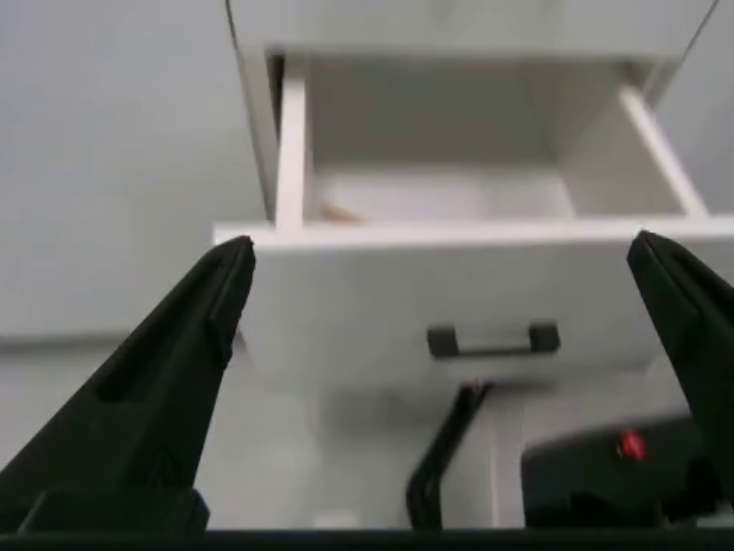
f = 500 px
Query: Between pixel (x=386, y=118) and pixel (x=438, y=164), how far is it in inches?
Result: 3 in
Query: Which is farther away in this picture, pixel (x=438, y=164) or pixel (x=592, y=107)?
Result: Pixel (x=438, y=164)
Query: Please verify whether the lens is less than 10 in from pixel (x=386, y=118). (Y/N)
Result: N
